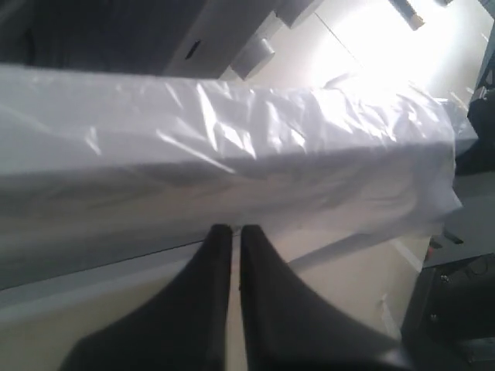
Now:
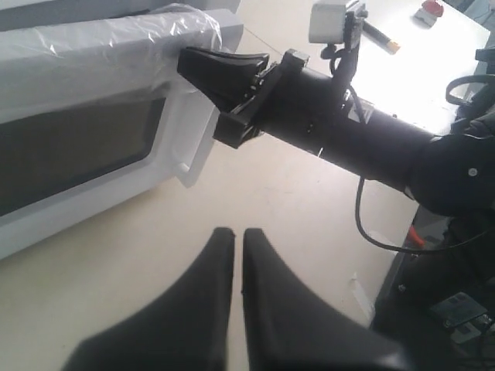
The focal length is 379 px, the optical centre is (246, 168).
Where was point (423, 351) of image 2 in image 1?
out of view
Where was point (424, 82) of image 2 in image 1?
[442, 69]
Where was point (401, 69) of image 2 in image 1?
[422, 50]
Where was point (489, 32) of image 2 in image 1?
[492, 19]
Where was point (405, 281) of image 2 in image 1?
[437, 310]
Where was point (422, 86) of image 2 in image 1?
[441, 73]
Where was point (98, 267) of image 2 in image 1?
[101, 279]
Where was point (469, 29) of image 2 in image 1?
[478, 15]
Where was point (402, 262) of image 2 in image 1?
[432, 285]
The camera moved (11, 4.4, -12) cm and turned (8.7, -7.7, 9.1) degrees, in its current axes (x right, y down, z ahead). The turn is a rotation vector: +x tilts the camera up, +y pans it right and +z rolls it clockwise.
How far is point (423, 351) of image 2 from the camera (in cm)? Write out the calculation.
In image 1: out of view, so can't triangulate
Estimated depth ~ 48.2 cm
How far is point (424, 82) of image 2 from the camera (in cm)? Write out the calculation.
In image 1: (442, 69)
Lens distortion: small
Corrected for the turn = (442, 69) rotated by (-8.7, 7.7, -9.1) degrees = (488, 88)
Disparity in x = 488 - 424 = 64 px
Pixels from centre = 488 - 246 = 242 px
Depth = (focal length * move right - pixels from centre * move ahead) / disparity = (379 * 11 - 242 * (-12)) / 64 = (4169 - (-2904)) / 64 = 7073 / 64 = 110.5 cm
